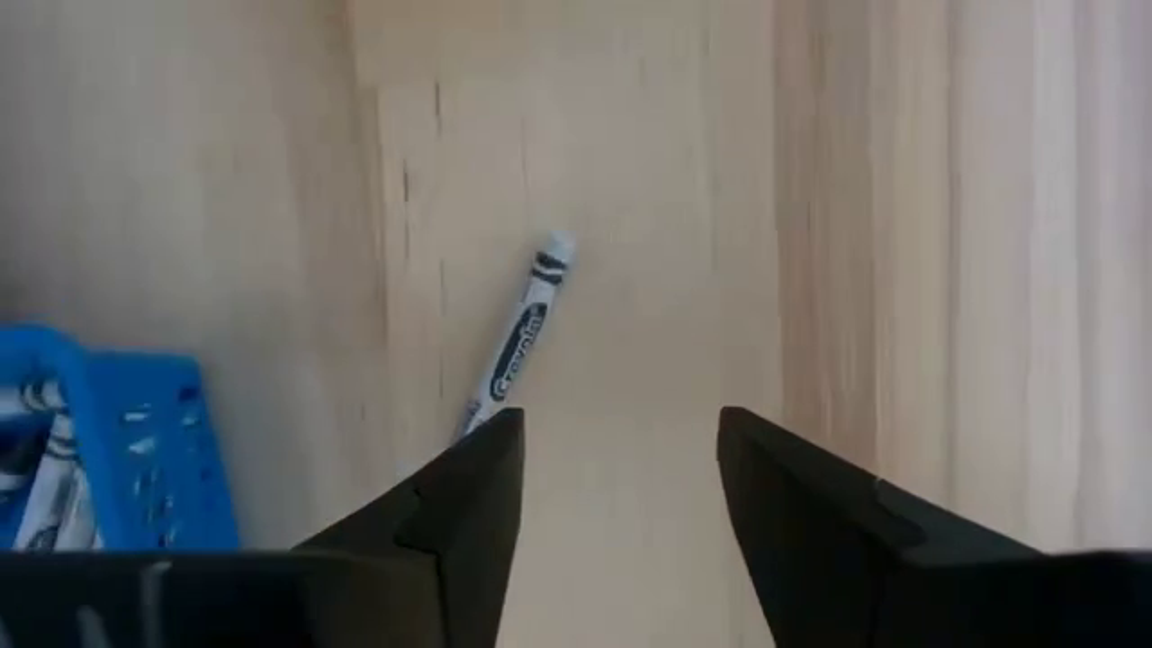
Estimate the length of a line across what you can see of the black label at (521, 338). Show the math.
Real size: about 3.0 cm
Opposite edges: (491, 399), (539, 302)
Apparent size = sqrt((539 - 491)^2 + (399 - 302)^2) = 108 px
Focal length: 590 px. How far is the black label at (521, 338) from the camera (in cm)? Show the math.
Distance = focal length * real size / apparent size = 590 * 3.0 / 108 = 16.4 cm
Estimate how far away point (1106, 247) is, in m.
0.167
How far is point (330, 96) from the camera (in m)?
0.158
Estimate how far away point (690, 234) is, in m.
0.163
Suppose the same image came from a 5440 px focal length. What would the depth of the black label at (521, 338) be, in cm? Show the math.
Distance = focal length * real size / apparent size = 5440 * 3.0 / 108 = 151.1 cm
